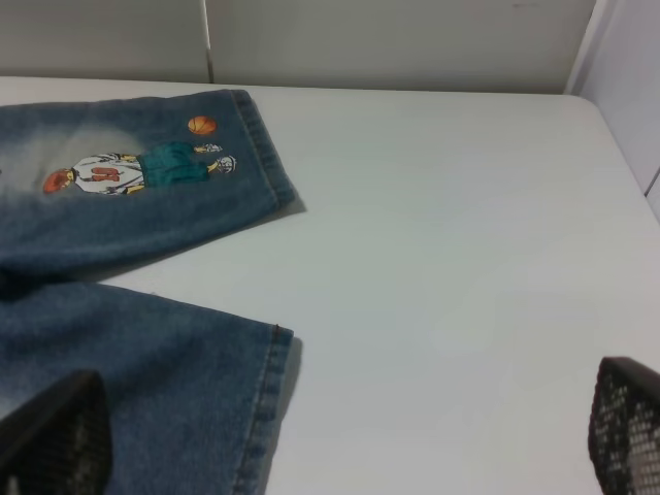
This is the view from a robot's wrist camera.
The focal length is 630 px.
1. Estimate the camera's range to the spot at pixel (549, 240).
54.9 centimeters
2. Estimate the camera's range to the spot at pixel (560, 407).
43.7 centimeters
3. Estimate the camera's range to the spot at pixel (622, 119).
64.5 centimeters
